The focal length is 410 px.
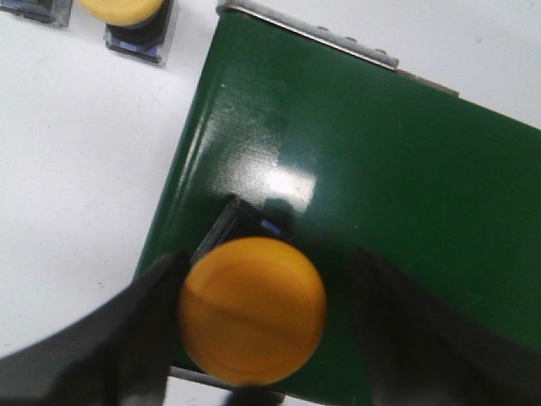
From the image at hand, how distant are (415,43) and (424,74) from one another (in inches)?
0.76

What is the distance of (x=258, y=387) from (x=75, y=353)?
0.032 meters

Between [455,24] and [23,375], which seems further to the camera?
[455,24]

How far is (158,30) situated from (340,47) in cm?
9.0

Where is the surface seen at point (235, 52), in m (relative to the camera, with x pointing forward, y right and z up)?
(0.172, -0.015, 0.054)

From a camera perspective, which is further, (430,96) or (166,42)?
(166,42)

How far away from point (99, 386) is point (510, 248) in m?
0.189

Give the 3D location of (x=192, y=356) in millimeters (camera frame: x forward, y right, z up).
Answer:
(107, -20, -44)

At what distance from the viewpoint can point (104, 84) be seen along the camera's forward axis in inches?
9.18

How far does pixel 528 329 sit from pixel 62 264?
0.801 feet

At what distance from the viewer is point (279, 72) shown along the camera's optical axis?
0.175 m

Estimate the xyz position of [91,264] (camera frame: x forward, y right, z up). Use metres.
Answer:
(0.237, -0.102, -0.045)

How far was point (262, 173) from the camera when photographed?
0.177m

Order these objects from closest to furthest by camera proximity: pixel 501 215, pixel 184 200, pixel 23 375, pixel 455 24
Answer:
1. pixel 23 375
2. pixel 184 200
3. pixel 501 215
4. pixel 455 24

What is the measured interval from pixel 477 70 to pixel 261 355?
23.3 centimetres

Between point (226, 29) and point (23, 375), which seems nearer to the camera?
point (23, 375)

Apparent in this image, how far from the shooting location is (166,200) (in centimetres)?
17.5

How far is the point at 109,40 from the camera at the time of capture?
0.213m

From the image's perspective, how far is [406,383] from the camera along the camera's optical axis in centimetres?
9.1

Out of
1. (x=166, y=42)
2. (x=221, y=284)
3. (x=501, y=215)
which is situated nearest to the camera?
(x=221, y=284)

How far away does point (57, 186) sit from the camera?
0.763 feet

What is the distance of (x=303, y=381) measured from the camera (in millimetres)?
185

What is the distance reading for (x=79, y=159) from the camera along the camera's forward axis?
0.233 meters
